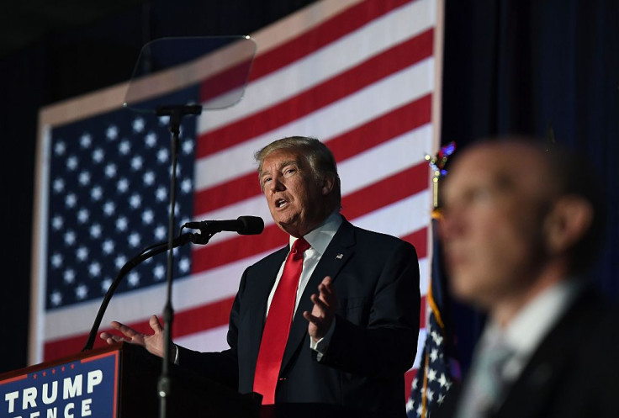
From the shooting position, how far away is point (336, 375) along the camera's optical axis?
588 cm

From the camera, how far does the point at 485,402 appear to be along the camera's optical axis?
2.65m

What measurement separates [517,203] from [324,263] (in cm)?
380

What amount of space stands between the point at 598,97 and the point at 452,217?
6979 mm

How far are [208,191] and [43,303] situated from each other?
1925 millimetres

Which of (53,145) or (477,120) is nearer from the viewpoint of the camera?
(477,120)

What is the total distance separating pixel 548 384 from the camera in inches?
98.5

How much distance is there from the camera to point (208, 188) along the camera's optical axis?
13500 mm

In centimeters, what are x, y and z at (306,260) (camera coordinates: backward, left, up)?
(-659, 1, -16)

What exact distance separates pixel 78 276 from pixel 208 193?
4.75ft

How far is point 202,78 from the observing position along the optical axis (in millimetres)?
8297

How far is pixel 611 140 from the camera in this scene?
9.39m

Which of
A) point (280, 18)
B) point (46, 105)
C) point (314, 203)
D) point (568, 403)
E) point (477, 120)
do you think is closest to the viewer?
point (568, 403)

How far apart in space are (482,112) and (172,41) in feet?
10.9

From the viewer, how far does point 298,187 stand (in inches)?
266

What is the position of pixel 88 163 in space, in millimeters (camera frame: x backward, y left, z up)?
(-14727, 1586, 326)

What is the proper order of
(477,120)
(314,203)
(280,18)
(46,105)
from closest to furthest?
1. (314,203)
2. (477,120)
3. (280,18)
4. (46,105)

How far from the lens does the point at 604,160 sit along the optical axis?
9.40m

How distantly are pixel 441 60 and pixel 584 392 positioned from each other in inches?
336

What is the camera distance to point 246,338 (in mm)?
6430

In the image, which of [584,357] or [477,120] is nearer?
[584,357]

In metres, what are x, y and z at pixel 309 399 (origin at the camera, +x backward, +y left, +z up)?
(-5.87, 0.00, -0.55)

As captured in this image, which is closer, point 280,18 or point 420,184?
point 420,184
